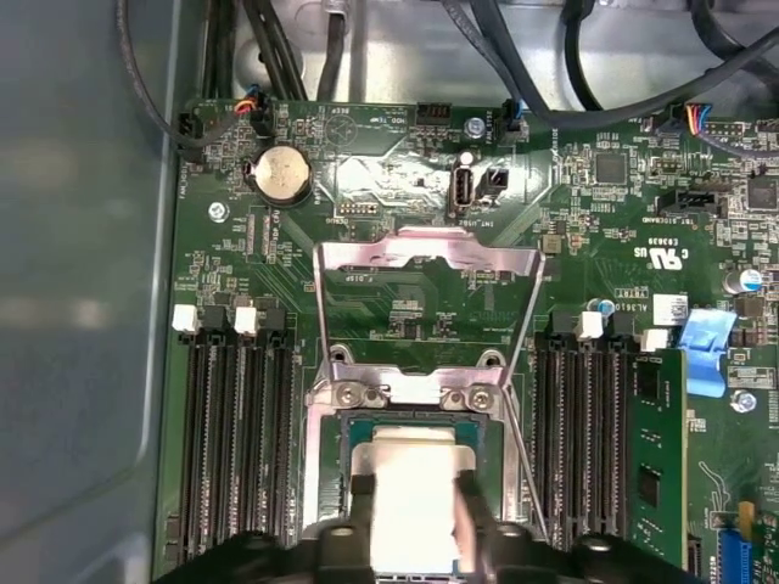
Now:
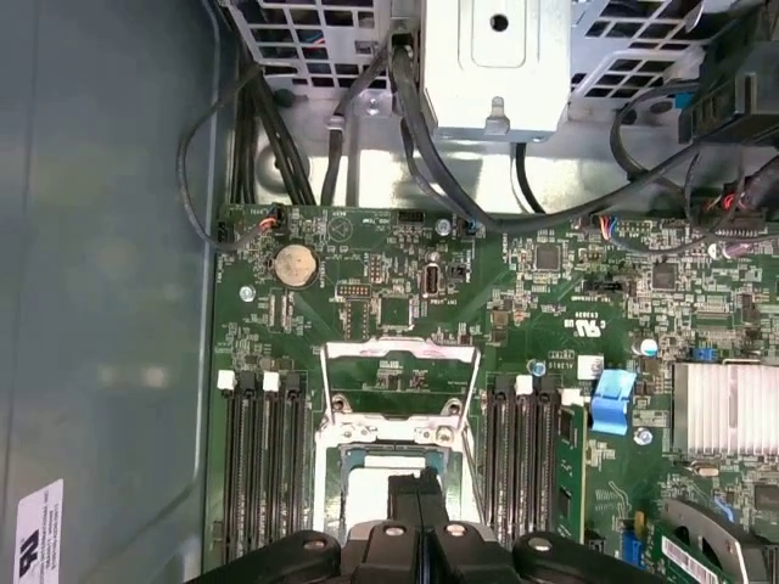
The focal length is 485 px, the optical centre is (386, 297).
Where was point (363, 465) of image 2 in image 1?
[370, 439]
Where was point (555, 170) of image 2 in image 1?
[611, 67]
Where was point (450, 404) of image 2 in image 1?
[487, 357]
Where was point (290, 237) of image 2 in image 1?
[276, 141]
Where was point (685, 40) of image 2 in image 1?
out of view
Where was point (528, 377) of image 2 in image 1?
[597, 314]
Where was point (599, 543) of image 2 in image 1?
[694, 544]
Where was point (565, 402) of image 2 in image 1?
[647, 347]
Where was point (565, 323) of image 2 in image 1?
[635, 251]
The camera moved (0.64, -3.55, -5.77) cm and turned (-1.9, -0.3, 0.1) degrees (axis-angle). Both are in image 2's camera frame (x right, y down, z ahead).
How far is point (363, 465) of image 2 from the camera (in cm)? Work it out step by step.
In image 1: (370, 439)
Lens distortion: small
Without the rotation = (370, 439) rotated by (1.9, 0.3, -0.1) degrees = (373, 422)
Parallax in y = 422 - 465 = -43 px
Pixels from centre = 422 - 297 = 125 px
Depth = (focal length * move down - pixels from centre * move ahead) / parallax = (485 * (-3.55) - 125 * (-5.77)) / (-43) = (-1721.75 - (-721.25)) / (-43) = -1000.5 / (-43) = 23.3 cm
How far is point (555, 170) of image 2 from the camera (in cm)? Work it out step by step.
In image 1: (611, 67)
Lens distortion: small
Without the rotation = (611, 67) rotated by (1.9, 0.3, -0.1) degrees = (617, 46)
Parallax in y = 46 - 170 = -124 px
Pixels from centre = 46 - 297 = -251 px
Depth = (focal length * move down - pixels from centre * move ahead) / parallax = (485 * (-3.55) - (-251) * (-5.77)) / (-124) = (-1721.75 - 1448.27) / (-124) = -3170.02 / (-124) = 25.6 cm
